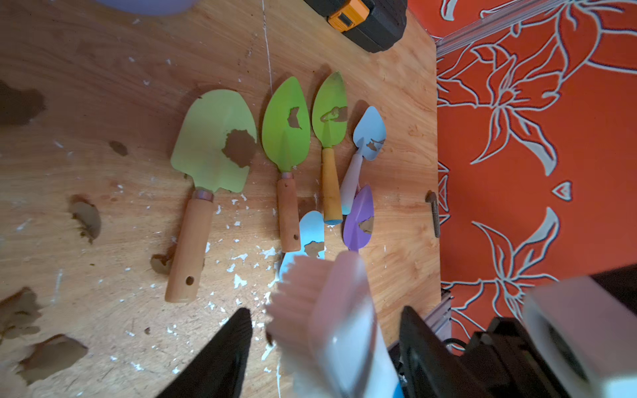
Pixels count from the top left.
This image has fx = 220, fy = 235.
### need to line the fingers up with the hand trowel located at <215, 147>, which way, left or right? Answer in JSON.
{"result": "left"}

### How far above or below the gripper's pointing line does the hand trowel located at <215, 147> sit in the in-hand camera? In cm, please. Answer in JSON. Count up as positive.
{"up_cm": 2.4}

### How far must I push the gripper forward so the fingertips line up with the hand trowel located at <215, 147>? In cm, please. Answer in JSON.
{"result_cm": 16.0}

